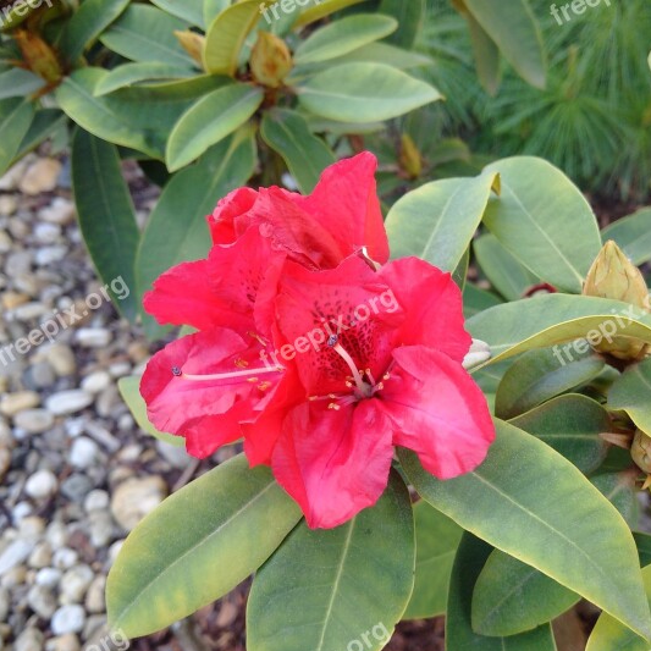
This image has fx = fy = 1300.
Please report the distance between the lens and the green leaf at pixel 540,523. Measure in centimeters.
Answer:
Somewhere near 39.9 cm.
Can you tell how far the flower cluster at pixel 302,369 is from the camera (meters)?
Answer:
0.391 m from the camera.
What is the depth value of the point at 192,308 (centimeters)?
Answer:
Approximately 41.8 cm.
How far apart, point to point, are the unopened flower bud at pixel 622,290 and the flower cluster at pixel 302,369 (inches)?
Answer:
roughly 4.6 in
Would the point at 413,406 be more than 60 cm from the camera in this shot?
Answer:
No.
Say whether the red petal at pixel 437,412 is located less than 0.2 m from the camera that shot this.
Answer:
No.
